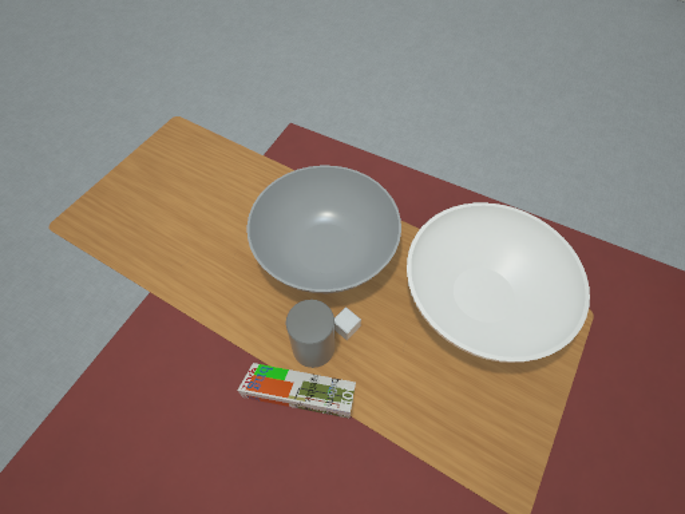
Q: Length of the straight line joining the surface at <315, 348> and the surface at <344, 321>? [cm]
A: 7 centimeters
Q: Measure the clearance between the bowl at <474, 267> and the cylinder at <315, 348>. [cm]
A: 10 centimeters
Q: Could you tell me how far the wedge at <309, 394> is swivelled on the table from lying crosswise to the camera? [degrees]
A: 11°
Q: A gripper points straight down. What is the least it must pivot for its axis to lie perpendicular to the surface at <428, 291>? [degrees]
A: 35°
